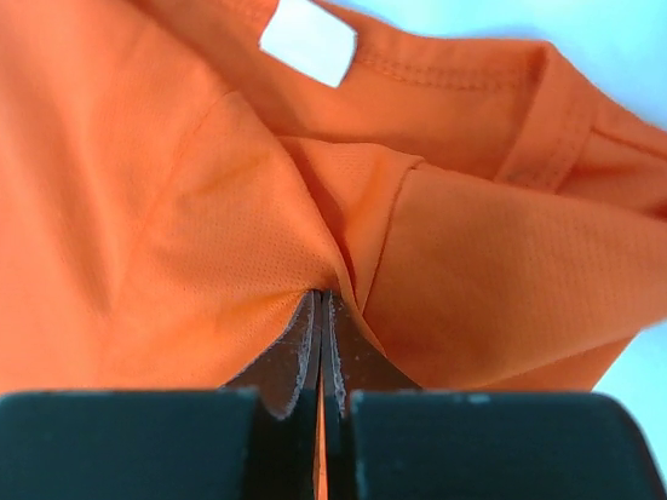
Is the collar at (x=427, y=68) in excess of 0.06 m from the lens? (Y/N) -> Y
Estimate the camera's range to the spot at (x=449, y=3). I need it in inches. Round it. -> approx. 5 in
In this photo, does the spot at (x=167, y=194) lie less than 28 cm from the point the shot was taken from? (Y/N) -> Y
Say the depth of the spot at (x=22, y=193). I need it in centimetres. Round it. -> approx. 16 cm
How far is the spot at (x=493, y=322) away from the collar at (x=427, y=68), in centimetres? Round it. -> approx. 7 cm
